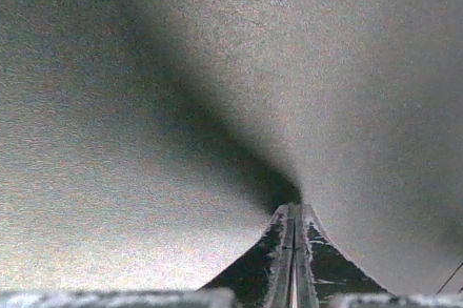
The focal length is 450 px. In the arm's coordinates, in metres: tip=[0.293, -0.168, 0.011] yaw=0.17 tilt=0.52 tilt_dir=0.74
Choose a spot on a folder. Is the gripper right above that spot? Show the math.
Folder: pixel (165, 33)
Where the gripper would land: (291, 213)
Error right in the image ~ -0.032 m
Error up in the image ~ 0.067 m
Image right, in the arm's axes = (cos(yaw), sin(yaw)) = (cos(0.17), sin(0.17)) = (0.986, 0.169)
Image up, in the arm's axes = (-sin(yaw), cos(yaw)) = (-0.169, 0.986)
Move = error right * image right + error up * image up = -0.032 * (0.986, 0.169) + 0.067 * (-0.169, 0.986) = (-0.043, 0.061) m
New position = tip + move = (0.293, -0.168) + (-0.043, 0.061) = (0.250, -0.107) m
Length of the move = sqrt((-0.043)**2 + 0.061**2) = 0.075 m
Lined up (within 0.02 m)? 0.075 >= 0.02, so no
